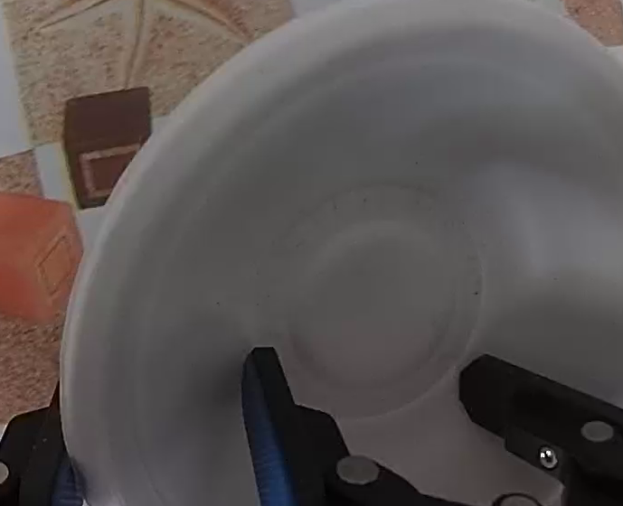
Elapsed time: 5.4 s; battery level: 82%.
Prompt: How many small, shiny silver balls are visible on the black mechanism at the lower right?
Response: One.

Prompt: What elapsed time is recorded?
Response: The recorded elapsed time is 5.4 s.

Prompt: Find the depth of the white shallow bowl located at <382, 246>. Use cm. Return JSON.
Response: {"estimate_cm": 13.3}

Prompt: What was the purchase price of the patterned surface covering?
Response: The photo cannot show that.

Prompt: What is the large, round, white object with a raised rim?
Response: A bowl.

